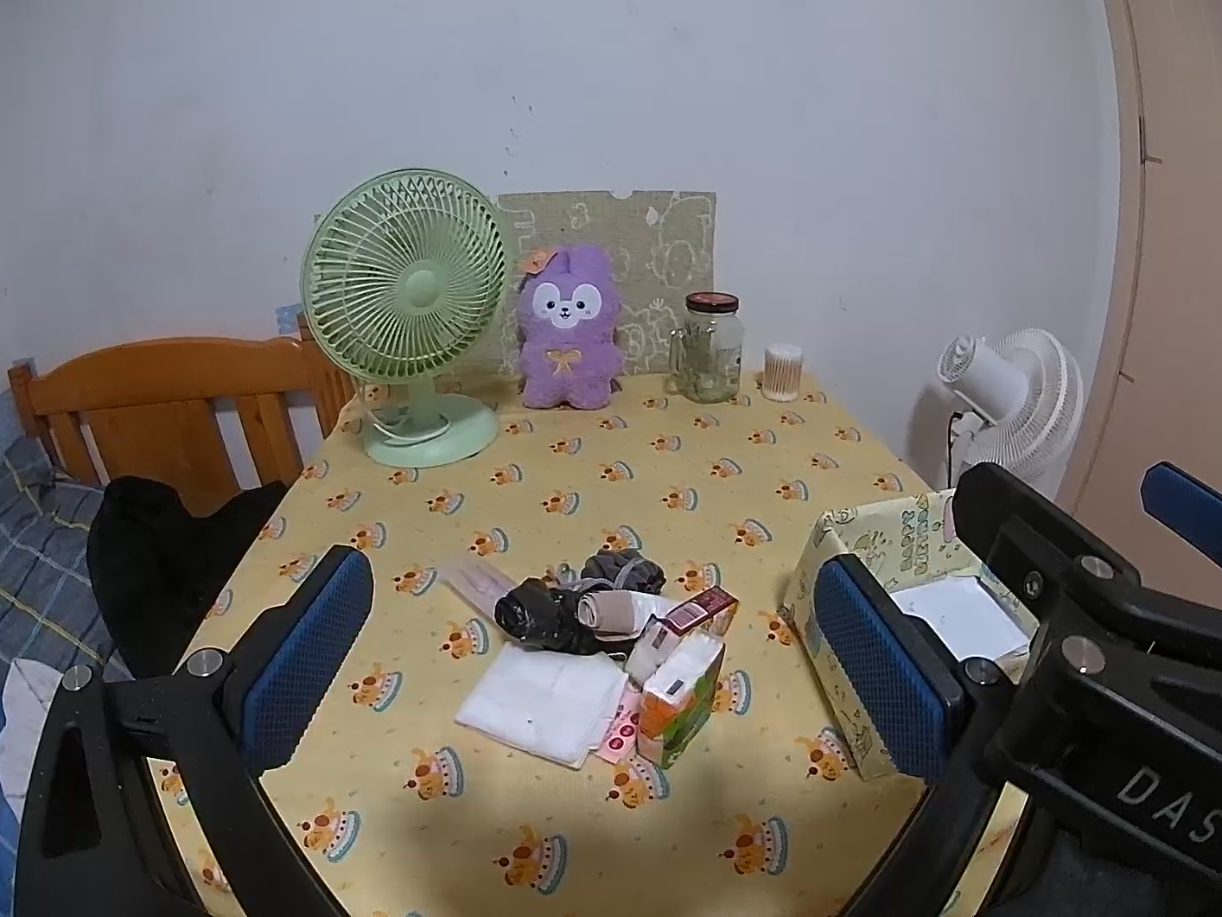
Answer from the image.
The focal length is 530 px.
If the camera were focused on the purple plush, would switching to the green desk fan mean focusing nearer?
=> yes
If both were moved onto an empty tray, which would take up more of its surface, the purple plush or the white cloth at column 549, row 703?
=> the purple plush
